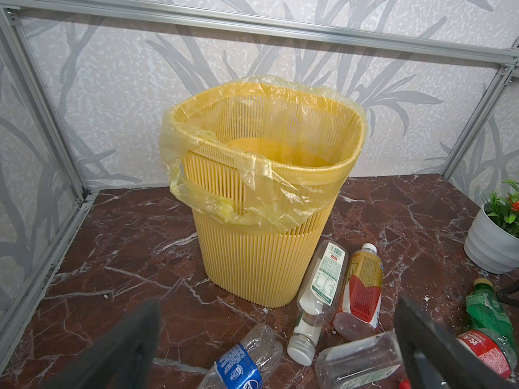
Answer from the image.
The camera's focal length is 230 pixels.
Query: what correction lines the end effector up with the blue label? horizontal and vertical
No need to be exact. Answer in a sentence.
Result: Shift 0.05 m to the left and 0.26 m down.
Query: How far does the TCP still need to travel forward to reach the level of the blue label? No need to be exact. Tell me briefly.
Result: Approx. 0.11 m.
